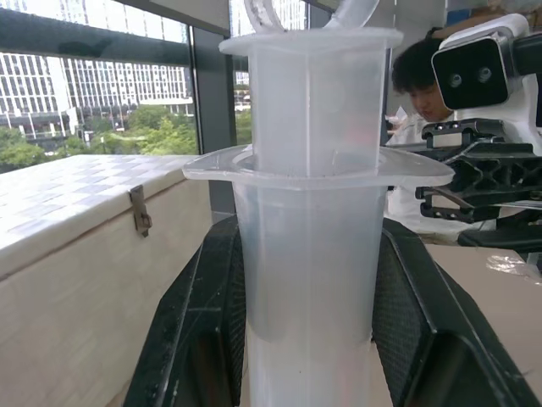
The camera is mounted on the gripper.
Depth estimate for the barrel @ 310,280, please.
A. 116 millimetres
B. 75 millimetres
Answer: B
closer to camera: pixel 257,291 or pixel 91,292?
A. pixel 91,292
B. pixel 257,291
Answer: B
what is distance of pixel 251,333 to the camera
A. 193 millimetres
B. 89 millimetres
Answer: B
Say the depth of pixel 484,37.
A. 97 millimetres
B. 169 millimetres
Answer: B
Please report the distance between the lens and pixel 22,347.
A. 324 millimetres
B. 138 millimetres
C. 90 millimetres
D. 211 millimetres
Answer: D
